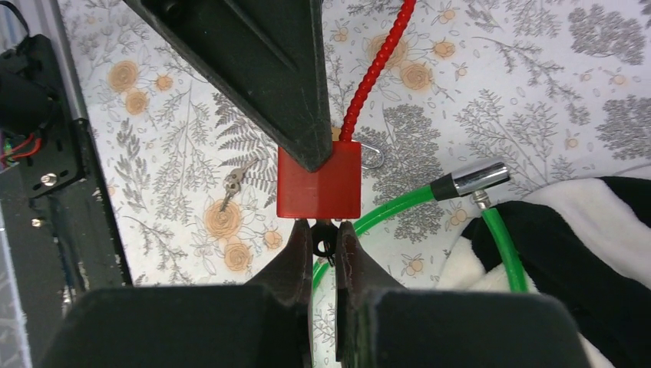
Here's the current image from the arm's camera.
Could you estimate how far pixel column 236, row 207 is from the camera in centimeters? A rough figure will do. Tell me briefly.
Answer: Somewhere near 33 cm.
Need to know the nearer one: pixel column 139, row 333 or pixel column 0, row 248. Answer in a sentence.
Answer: Pixel column 139, row 333 is closer.
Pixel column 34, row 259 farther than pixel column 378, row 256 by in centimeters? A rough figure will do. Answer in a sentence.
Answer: My estimate is 5 cm.
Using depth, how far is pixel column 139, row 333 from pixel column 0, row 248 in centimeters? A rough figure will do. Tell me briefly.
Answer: approx 49 cm
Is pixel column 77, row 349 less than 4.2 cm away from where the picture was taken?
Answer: Yep.
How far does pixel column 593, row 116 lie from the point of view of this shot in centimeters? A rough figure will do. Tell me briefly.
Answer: Approximately 29 cm.
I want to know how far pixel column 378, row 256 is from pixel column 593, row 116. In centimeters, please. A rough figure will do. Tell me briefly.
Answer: Best guess: 23 cm.
